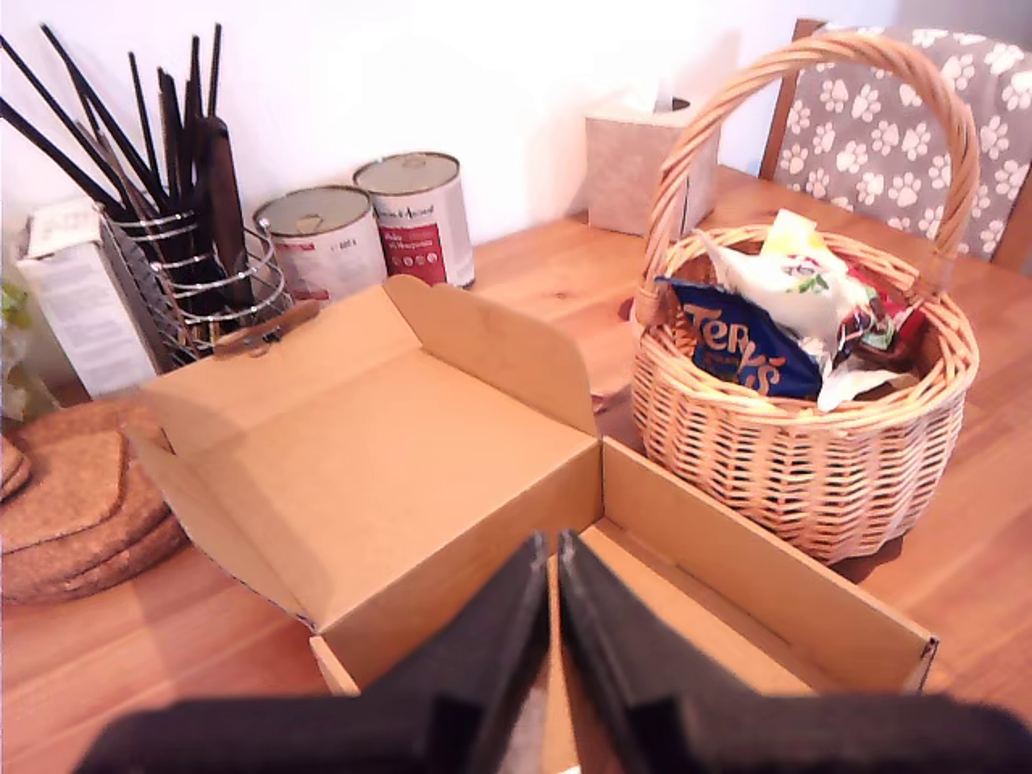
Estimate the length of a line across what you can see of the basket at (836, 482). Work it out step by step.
True size ≈ 18.2 cm
Edge pixels: (637, 290), (952, 301)
Size in the image = √((952 − 637)² + (301 − 290)²) = 315 px
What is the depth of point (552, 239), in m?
0.803
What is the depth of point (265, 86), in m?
0.625
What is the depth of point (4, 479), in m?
0.447
